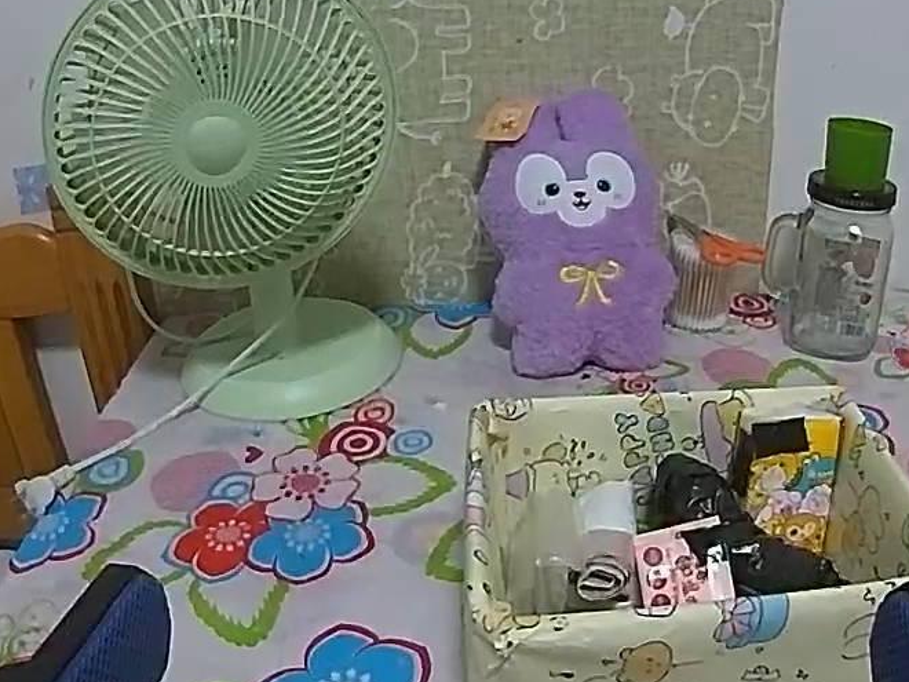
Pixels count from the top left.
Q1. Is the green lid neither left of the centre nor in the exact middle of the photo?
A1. yes

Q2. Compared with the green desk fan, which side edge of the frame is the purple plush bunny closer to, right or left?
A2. right

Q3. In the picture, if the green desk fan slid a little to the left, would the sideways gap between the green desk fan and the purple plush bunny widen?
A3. yes

